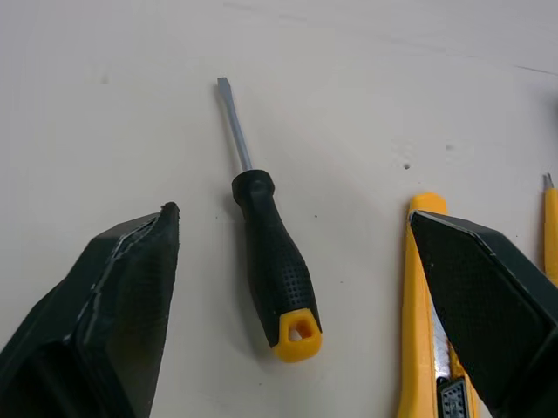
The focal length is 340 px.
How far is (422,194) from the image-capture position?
0.179m

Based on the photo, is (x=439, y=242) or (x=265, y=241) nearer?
(x=439, y=242)

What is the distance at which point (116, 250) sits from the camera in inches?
2.56

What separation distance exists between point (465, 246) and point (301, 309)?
7.2 centimetres

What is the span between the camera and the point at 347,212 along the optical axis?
170 millimetres

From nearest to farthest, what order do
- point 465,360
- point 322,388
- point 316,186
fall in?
point 465,360 < point 322,388 < point 316,186

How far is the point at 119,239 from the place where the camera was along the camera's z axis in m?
0.068

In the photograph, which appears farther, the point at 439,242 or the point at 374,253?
the point at 374,253

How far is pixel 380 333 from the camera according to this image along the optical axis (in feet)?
0.462

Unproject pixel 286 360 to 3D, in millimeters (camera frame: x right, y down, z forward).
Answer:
(3, 56, 125)

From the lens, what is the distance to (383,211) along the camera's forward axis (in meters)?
0.174

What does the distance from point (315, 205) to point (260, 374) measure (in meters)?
0.080

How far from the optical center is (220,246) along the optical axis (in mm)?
152

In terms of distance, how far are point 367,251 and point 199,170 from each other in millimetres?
91

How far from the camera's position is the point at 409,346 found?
137mm

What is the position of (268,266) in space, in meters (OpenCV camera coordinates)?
(-0.004, 0.023, 0.137)

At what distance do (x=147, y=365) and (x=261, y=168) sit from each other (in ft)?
0.392
